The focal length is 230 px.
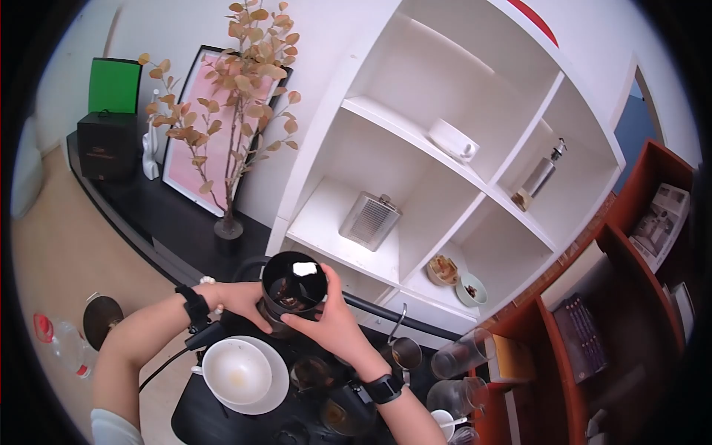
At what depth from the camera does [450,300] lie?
680 millimetres

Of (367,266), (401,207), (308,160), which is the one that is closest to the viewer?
(308,160)

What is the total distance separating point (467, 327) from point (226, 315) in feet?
2.426

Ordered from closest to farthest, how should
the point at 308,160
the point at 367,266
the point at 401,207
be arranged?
the point at 308,160 → the point at 367,266 → the point at 401,207

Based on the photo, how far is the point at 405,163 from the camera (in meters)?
0.857

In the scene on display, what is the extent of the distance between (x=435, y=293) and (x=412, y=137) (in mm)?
486

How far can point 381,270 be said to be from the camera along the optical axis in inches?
24.66

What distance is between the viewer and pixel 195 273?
2.292ft

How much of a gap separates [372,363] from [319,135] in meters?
0.398

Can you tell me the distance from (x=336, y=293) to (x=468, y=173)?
1.138ft

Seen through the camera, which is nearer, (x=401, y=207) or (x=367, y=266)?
(x=367, y=266)

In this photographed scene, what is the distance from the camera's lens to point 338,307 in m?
0.275

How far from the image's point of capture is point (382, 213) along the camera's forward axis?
60.6 centimetres

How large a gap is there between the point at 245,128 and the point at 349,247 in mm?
504

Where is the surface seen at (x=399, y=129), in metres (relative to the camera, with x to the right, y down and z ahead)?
(0.072, -0.173, 0.401)

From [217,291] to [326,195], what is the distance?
1.966 feet

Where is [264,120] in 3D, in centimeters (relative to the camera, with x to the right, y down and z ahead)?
(-29.9, -31.1, 61.3)

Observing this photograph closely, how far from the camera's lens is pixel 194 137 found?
0.529m

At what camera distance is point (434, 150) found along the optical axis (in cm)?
41.2

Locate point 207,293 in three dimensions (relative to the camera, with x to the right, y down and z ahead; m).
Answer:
(-0.215, 0.101, 0.257)

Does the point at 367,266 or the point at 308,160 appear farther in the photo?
the point at 367,266

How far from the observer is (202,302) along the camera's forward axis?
247mm
